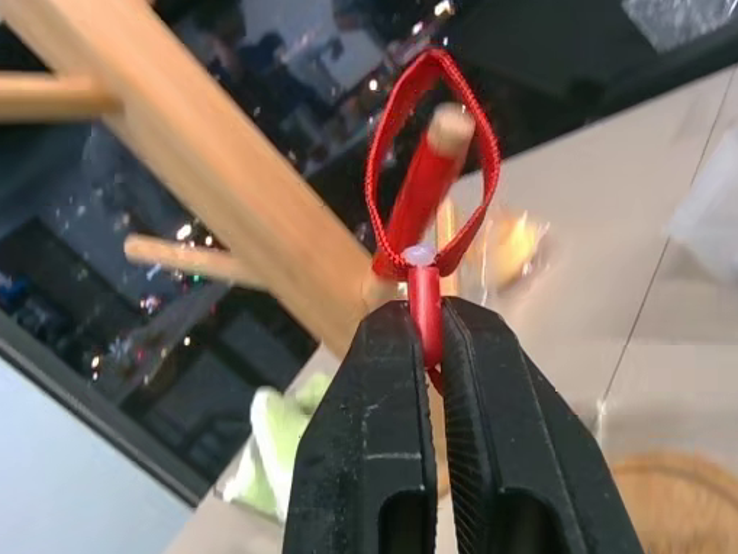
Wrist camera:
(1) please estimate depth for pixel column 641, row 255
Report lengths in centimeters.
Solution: Roughly 39.8 cm from the viewpoint.
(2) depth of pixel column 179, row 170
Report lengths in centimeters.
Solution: It's 14.2 cm away.
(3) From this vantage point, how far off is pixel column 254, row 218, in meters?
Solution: Close to 0.148 m.
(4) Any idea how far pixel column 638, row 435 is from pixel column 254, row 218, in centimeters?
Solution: Around 23.7 cm, point to point.
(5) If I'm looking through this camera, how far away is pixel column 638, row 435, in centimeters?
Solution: It's roughly 28.8 cm from the lens.
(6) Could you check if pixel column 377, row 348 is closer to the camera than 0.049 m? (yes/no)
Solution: No.
